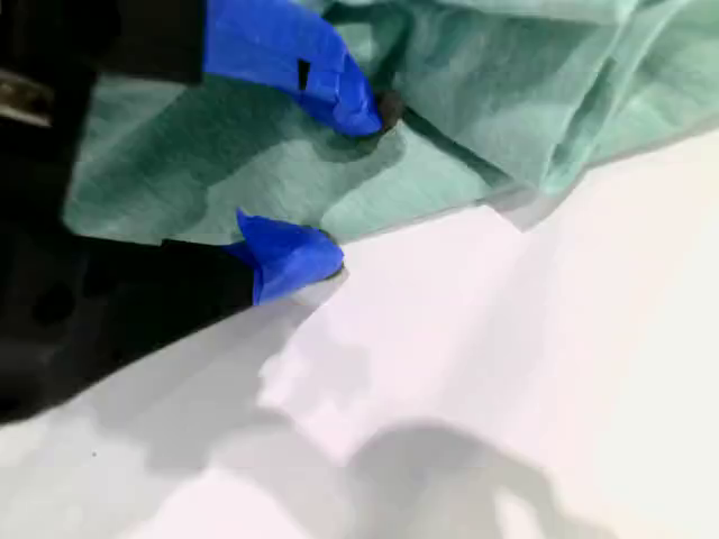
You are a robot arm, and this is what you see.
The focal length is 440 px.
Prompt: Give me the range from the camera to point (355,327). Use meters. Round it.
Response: Estimated at 0.15 meters.

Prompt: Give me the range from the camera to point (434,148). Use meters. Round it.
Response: Estimated at 0.14 meters.

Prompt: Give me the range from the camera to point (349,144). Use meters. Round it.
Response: Estimated at 0.15 meters.

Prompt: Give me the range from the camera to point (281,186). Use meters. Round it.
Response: Estimated at 0.15 meters.

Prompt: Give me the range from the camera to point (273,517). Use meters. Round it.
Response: Estimated at 0.14 meters.

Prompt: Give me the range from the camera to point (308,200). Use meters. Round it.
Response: Estimated at 0.15 meters.

